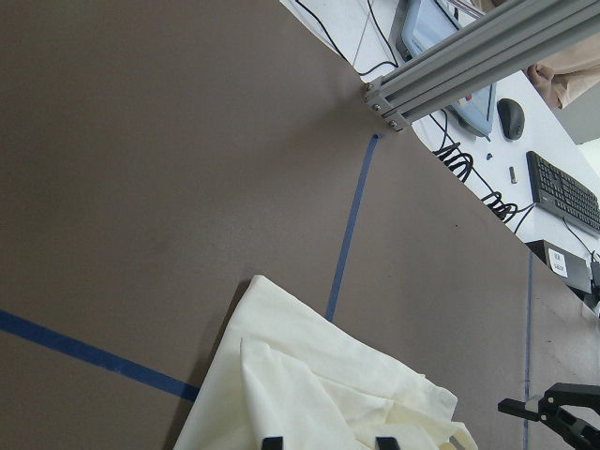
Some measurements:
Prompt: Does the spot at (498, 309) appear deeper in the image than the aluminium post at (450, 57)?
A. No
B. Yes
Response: B

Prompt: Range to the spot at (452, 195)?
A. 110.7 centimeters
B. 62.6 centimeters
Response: B

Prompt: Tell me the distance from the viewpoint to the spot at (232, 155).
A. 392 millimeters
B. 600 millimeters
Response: A

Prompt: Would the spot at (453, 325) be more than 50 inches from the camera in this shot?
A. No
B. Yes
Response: A

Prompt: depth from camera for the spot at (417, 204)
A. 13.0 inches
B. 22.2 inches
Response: B

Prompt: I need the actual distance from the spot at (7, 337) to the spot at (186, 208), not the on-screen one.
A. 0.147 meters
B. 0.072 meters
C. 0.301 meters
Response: A

